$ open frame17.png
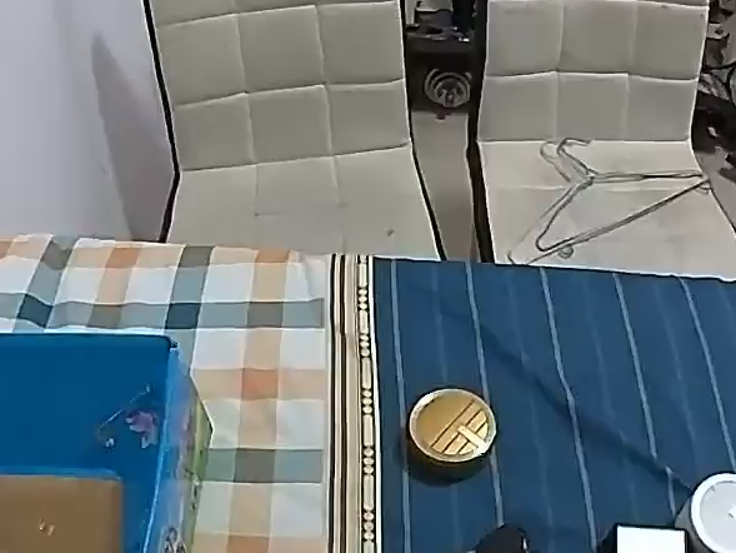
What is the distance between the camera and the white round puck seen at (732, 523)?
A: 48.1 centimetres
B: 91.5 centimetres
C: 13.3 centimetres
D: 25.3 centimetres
A: 48.1 centimetres
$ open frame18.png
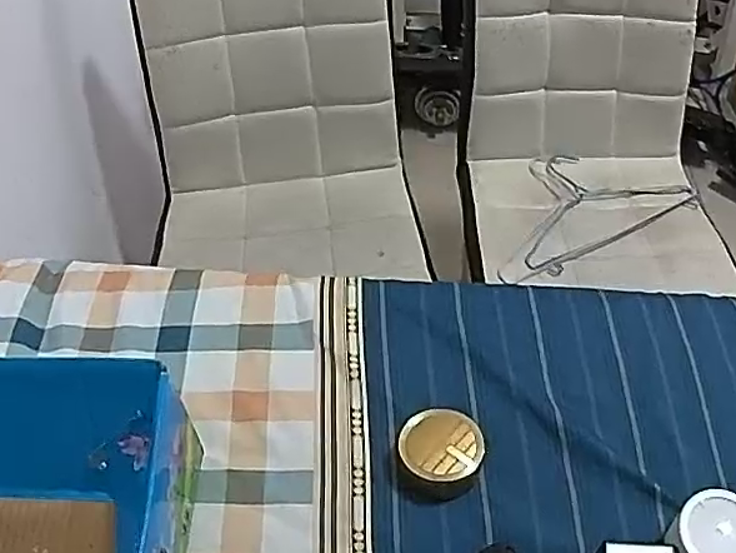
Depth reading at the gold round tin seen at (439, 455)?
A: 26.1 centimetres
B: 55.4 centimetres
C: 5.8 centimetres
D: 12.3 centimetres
B: 55.4 centimetres
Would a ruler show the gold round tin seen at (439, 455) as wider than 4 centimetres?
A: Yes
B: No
A: Yes
